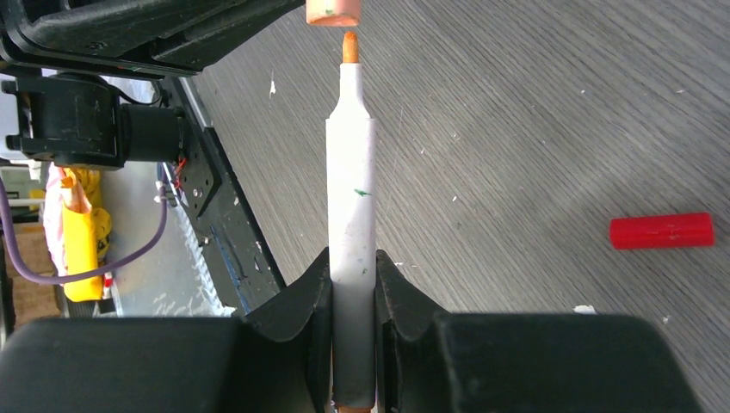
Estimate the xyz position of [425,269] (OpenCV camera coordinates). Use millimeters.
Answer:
(39, 35, 222)

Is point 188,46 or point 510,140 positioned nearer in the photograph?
point 188,46

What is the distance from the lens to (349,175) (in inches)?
3.70

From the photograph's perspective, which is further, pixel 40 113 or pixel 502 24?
pixel 40 113

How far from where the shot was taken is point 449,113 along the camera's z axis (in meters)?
0.205

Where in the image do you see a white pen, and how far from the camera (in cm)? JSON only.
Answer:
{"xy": [351, 172], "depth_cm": 9.4}

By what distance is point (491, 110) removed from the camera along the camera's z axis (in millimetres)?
189

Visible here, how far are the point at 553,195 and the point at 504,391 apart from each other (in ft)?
0.532

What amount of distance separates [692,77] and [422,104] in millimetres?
119

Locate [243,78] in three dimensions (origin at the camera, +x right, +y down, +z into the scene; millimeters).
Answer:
(-111, -126, 352)

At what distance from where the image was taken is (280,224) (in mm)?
323

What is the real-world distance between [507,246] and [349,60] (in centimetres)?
13.5

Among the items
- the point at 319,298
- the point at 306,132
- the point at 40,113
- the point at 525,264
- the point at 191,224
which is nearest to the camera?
the point at 319,298

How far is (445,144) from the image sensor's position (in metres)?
0.208

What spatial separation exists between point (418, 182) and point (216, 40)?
0.139 metres

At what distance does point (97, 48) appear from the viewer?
0.332ft

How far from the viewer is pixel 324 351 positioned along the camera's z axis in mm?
90

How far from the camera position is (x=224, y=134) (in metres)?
0.383
